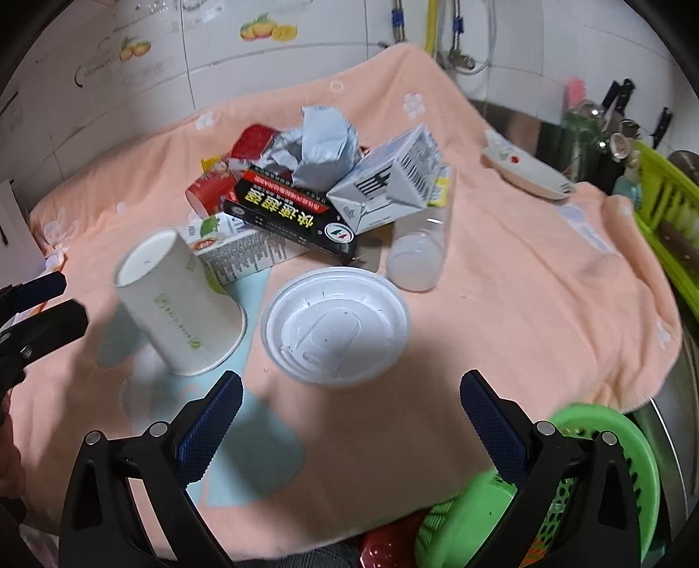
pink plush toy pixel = pink plush toy not visible
measured depth of pixel 165,350 (mm) = 144
